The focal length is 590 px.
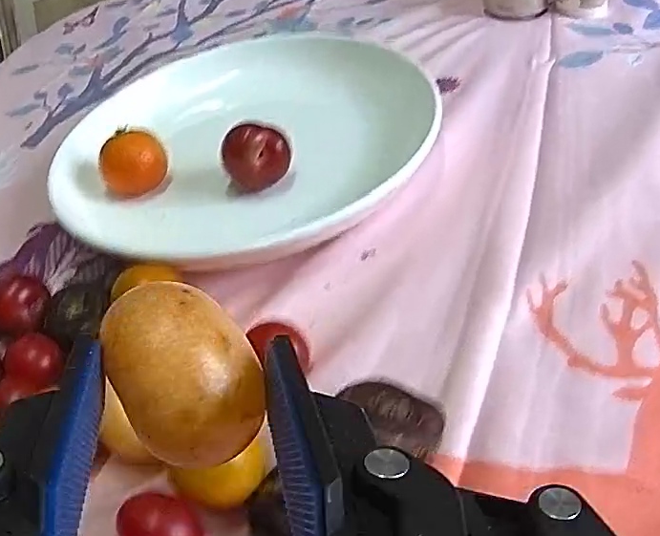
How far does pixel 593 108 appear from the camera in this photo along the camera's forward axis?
14.01 inches

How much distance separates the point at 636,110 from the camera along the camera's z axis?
339 mm

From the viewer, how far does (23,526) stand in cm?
6.1

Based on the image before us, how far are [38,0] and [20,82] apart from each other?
3.284 feet

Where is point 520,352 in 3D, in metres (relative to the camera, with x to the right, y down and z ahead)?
(0.083, 0.037, 0.242)

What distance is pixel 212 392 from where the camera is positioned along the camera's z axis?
0.111 metres

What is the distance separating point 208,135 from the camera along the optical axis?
1.350 feet

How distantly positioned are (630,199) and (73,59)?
613 mm

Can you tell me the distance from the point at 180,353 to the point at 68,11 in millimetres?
1559

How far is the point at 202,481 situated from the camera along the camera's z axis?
195 mm

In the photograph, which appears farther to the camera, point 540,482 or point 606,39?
point 606,39

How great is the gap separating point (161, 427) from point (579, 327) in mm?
197

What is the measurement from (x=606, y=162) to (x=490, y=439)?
0.182 metres

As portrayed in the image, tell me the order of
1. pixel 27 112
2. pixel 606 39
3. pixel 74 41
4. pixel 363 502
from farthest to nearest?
pixel 74 41
pixel 27 112
pixel 606 39
pixel 363 502

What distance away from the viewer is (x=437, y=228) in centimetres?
30.9

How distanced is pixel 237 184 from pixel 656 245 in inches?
9.71

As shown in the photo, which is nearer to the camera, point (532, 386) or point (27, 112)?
point (532, 386)

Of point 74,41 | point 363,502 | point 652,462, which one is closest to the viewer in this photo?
point 363,502

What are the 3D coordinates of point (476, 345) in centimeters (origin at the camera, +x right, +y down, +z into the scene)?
(6.4, 3.4, 24.8)

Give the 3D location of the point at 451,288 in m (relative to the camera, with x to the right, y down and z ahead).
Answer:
(0.058, 0.010, 0.275)

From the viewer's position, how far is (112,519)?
0.207m

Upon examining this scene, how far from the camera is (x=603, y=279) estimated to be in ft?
0.848

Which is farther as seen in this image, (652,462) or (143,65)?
(143,65)
